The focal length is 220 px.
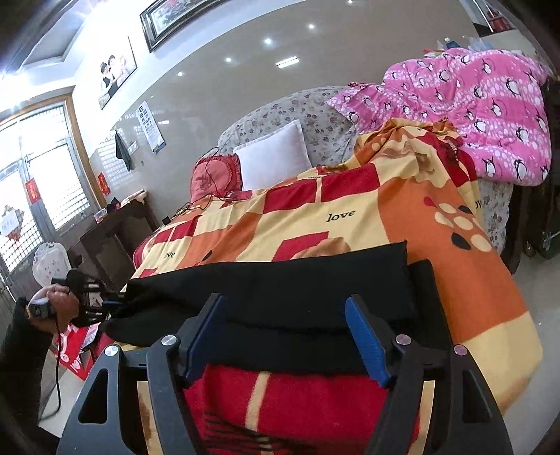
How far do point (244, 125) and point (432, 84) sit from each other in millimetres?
1015

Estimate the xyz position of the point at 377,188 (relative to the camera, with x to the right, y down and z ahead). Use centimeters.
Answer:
(17.5, -9.8, 37.2)

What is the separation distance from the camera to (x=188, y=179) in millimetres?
1651

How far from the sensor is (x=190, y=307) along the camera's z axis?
0.927 ft

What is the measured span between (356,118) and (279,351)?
1.002 m

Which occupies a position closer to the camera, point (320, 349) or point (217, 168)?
point (320, 349)

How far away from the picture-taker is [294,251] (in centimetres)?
33.8

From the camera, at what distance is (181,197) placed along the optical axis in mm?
1760

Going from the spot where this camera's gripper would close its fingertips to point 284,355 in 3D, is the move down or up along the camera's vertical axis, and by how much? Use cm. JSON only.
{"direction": "down", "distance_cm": 6.9}

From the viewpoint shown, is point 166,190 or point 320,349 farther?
point 166,190

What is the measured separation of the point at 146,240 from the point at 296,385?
3.398 feet

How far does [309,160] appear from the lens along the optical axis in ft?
3.308

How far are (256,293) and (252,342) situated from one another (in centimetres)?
6.1

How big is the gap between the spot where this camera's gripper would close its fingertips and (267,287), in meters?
0.120

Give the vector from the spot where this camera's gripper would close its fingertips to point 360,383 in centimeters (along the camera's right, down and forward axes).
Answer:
(5.8, 7.4, 0.3)

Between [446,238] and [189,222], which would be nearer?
[446,238]

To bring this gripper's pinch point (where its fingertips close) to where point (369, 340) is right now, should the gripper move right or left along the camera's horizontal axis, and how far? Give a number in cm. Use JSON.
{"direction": "right", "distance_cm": 3.4}

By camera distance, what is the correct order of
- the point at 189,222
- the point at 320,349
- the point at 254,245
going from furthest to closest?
the point at 189,222 > the point at 254,245 > the point at 320,349

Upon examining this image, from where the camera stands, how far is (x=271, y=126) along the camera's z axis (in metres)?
1.046

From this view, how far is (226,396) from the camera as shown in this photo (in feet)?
0.519

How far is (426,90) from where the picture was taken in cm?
62.9

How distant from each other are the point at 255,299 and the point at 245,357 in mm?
71

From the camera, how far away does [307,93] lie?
96.1 cm

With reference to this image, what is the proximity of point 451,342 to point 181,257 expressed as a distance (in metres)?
0.555

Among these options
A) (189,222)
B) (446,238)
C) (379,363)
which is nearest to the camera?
(379,363)

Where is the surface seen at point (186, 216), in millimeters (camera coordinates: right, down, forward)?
(-502, -126, 1017)

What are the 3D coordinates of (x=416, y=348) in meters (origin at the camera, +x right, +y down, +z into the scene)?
(0.052, 0.042, 0.065)
